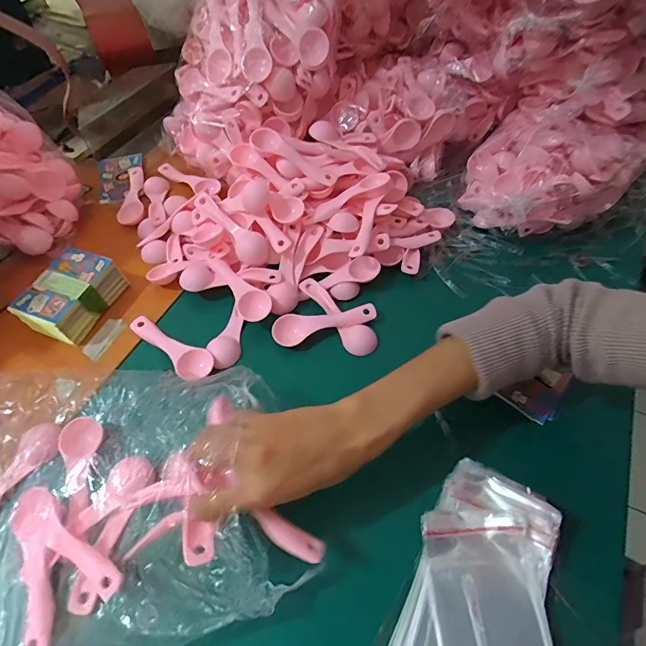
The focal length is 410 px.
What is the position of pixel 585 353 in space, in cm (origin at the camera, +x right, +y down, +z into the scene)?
(19.7, 2.3, 30.7)

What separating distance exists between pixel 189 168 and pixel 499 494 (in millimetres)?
560

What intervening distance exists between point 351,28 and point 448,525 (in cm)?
60.1

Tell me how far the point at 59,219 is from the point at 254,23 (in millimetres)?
326

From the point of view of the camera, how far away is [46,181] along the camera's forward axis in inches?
19.07

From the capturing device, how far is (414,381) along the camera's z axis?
309mm

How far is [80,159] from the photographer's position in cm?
60.5

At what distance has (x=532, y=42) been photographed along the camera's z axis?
45.1 cm

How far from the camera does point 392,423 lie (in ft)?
0.962

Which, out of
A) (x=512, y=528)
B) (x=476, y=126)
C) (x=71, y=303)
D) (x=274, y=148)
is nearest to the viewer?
(x=512, y=528)

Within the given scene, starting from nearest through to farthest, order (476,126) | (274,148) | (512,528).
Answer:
(512,528), (274,148), (476,126)

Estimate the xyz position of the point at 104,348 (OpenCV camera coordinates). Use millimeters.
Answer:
(-230, 27, 433)

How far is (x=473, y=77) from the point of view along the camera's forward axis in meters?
0.564

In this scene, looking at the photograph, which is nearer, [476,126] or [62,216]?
[62,216]

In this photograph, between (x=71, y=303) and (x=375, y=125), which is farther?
(x=375, y=125)

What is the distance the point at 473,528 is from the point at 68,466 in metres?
0.335

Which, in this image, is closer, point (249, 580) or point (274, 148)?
point (249, 580)

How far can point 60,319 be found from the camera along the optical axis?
0.408m

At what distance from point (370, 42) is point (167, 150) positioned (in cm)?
32.4

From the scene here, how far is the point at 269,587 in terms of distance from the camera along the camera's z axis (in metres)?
0.301

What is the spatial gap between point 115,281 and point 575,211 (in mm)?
522

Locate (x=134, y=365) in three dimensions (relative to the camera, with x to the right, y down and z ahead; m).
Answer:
(-0.196, 0.044, 0.425)

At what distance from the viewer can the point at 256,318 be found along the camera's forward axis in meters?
0.433
